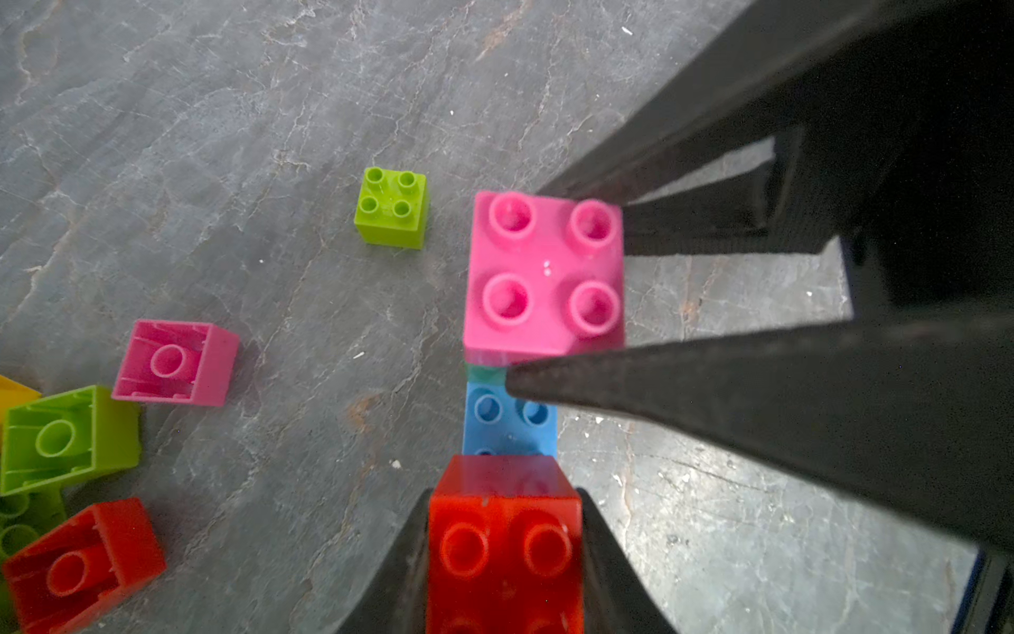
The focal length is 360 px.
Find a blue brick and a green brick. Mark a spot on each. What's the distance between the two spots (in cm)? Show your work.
Blue brick: at (508, 426), depth ≈ 11.8 cm
Green brick: at (392, 207), depth ≈ 17.5 cm
Offset across the image ≈ 10.2 cm
Depth offset = 17.5 − 11.8 = 5.7 cm
Total distance = √(offset across the image² + depth offset²) = √(10.2² + 5.7²) = 11.7 cm
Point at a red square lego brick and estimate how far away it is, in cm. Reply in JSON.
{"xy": [96, 558], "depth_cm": 13.4}
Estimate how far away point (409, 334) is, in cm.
18.3
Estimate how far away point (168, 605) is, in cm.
14.5
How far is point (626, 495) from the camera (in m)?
0.17
